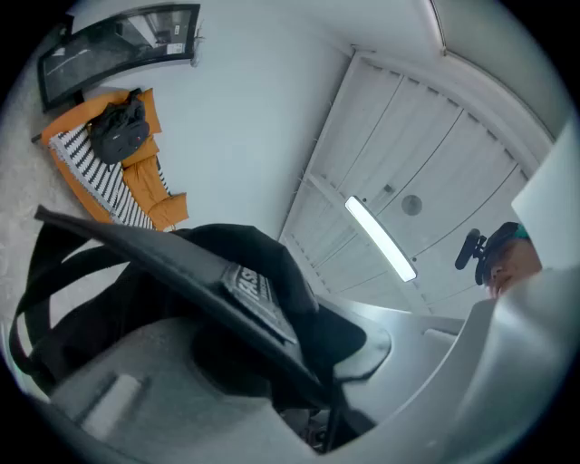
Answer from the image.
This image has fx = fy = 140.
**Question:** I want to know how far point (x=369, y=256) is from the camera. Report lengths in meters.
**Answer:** around 2.14 m

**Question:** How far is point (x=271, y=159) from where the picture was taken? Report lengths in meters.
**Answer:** around 2.00 m

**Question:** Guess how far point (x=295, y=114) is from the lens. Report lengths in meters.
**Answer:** around 1.52 m

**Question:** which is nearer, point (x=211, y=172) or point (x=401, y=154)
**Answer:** point (x=401, y=154)

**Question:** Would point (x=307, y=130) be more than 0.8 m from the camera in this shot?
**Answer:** yes

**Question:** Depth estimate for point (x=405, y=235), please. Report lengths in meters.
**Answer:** around 1.54 m

